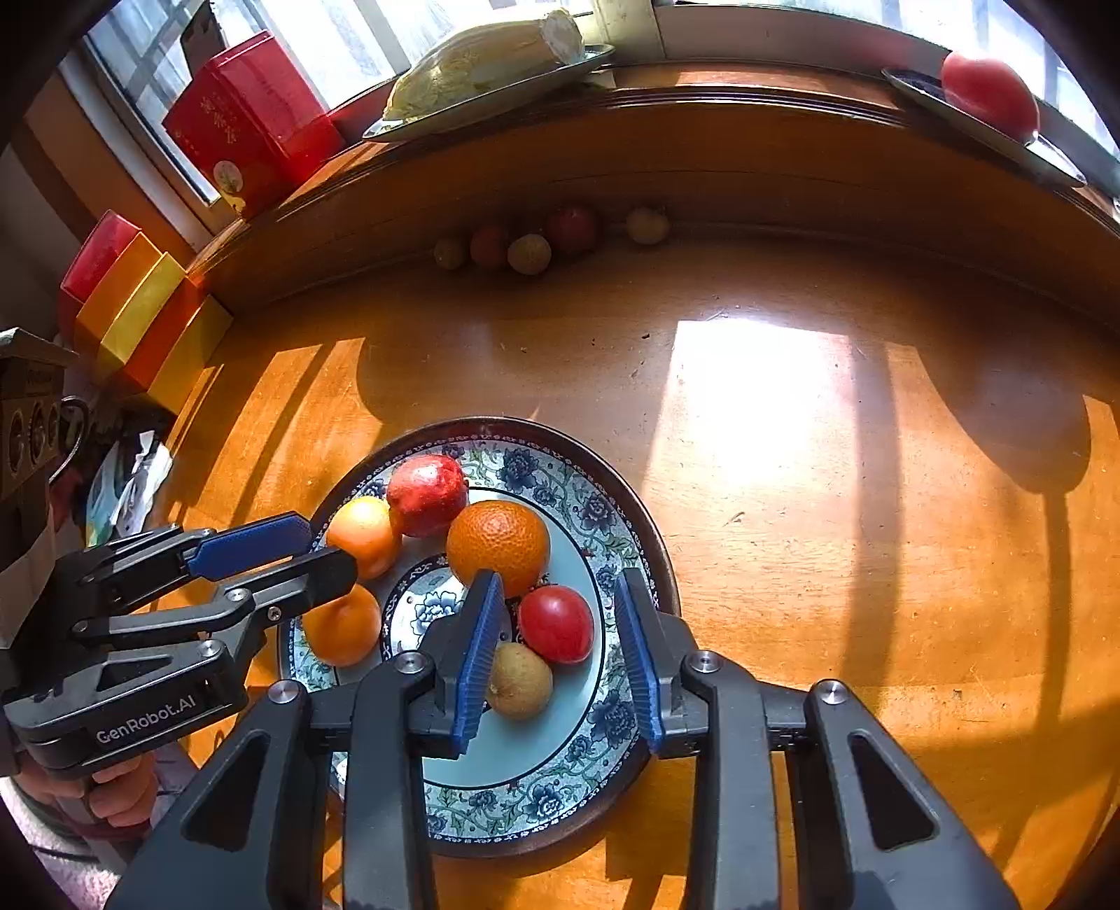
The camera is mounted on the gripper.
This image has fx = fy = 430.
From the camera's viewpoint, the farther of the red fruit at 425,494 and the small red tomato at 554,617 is the red fruit.
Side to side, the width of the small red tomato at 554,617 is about 2.4 centimeters.
